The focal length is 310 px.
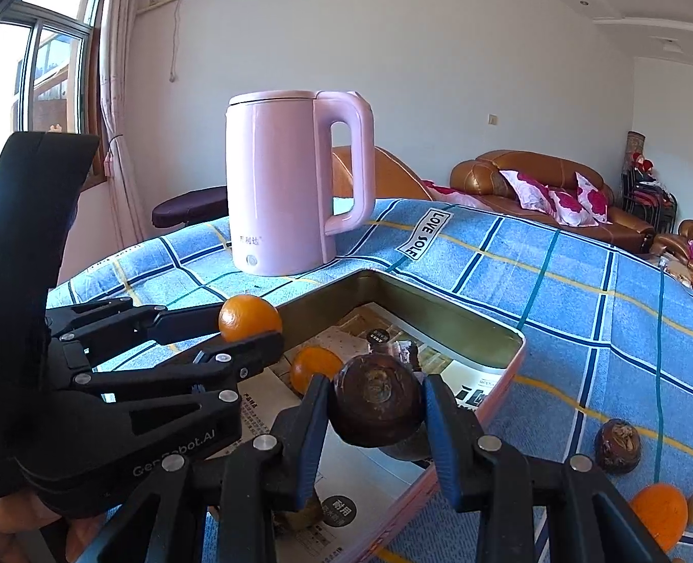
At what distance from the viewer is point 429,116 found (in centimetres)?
215.7

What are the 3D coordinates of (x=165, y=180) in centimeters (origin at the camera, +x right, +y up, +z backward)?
(-131.7, 74.2, -191.6)

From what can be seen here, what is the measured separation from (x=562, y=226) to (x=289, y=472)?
2.314 metres

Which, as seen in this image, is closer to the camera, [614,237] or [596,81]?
[614,237]

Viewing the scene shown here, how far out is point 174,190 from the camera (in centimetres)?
196.6

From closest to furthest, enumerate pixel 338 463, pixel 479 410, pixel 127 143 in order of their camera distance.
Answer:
pixel 479 410
pixel 338 463
pixel 127 143

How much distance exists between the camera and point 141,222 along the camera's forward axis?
69.46 inches

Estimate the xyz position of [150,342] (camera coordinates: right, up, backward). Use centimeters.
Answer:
(-18.0, -5.2, -24.1)

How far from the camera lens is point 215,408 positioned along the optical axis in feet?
0.298

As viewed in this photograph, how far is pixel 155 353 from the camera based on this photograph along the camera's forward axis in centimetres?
22.8

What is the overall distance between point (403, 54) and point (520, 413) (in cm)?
251.9

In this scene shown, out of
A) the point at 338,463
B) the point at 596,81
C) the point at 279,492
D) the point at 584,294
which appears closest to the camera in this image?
the point at 279,492

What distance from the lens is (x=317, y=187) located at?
13.79 inches

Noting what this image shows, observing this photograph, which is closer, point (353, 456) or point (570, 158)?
point (353, 456)

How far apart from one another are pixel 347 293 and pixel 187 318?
141 millimetres

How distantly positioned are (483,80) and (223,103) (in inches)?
80.64

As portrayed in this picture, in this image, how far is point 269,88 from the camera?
1839mm

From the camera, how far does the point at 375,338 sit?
0.254m

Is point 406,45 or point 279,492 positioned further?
point 406,45

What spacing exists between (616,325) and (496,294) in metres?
0.136

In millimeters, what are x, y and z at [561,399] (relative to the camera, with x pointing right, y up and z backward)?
(157, -85, -178)

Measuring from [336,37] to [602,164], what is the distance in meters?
3.209

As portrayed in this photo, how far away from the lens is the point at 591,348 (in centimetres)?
21.3
